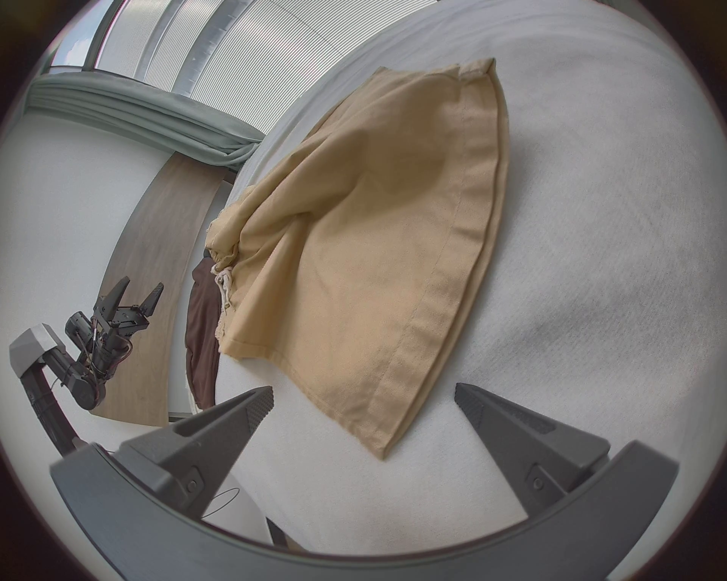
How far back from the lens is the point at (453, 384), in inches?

About 3.0 in.

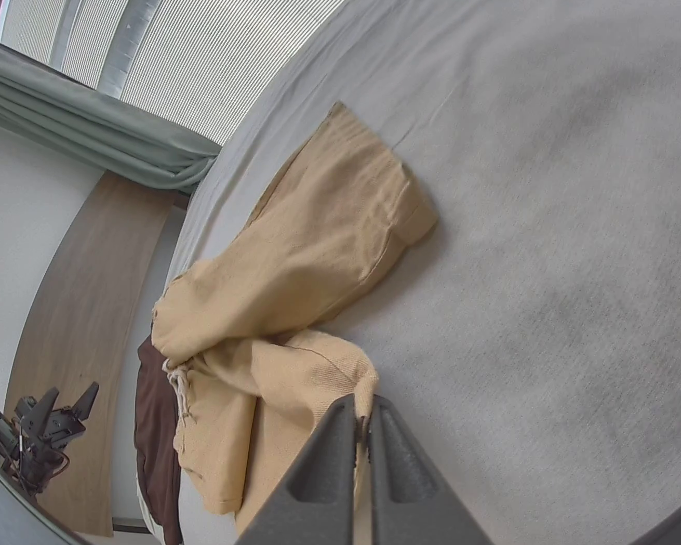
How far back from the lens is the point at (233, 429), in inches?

About 8.2 in.

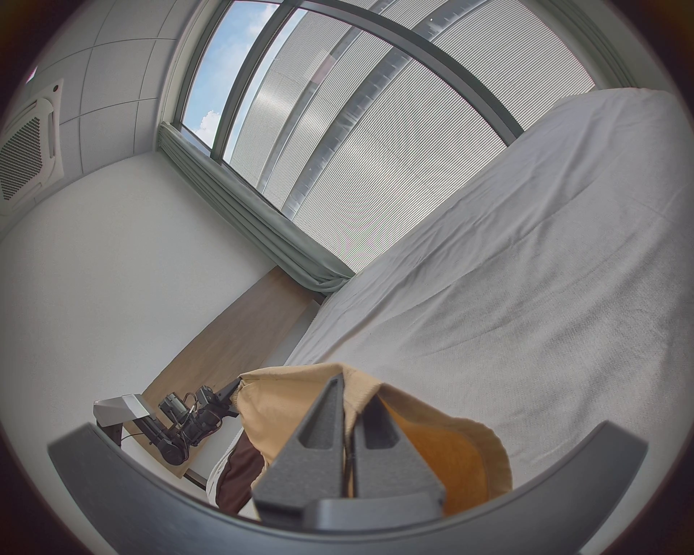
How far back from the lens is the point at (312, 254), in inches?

About 51.7 in.

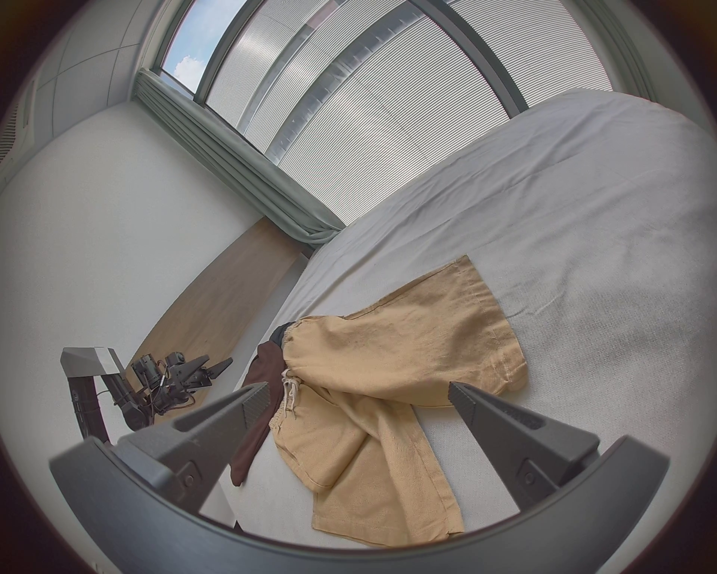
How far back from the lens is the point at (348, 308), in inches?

About 19.7 in.

